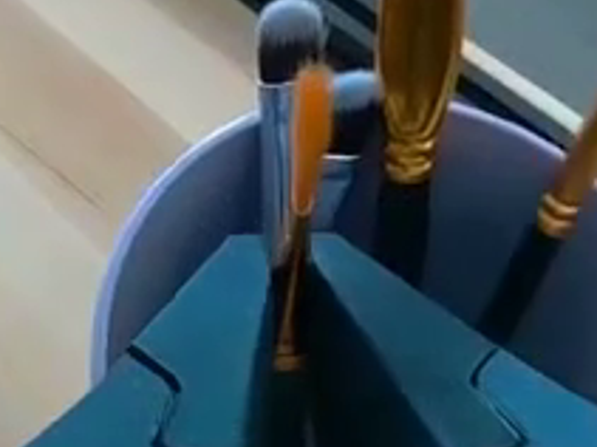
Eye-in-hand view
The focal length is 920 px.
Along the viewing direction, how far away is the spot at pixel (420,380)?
From where the picture was taken, the spot at pixel (420,380) is about 7.3 centimetres away.

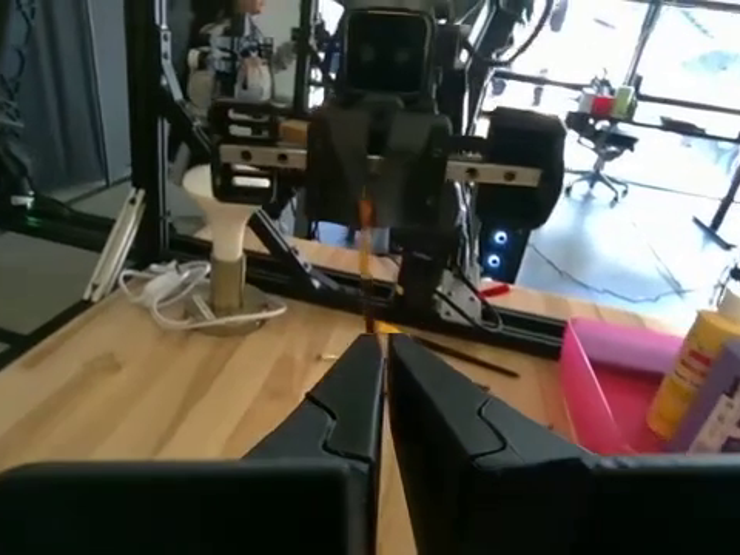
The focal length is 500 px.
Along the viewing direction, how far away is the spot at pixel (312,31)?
From where the picture was taken, the spot at pixel (312,31) is about 164.9 centimetres away.

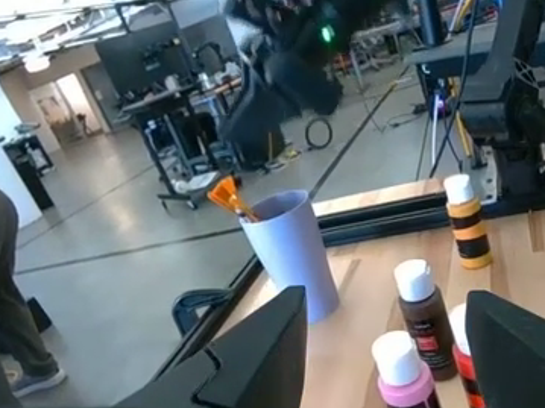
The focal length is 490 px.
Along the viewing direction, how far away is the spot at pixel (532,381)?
From where the picture was taken, the spot at pixel (532,381) is about 7.1 centimetres away.

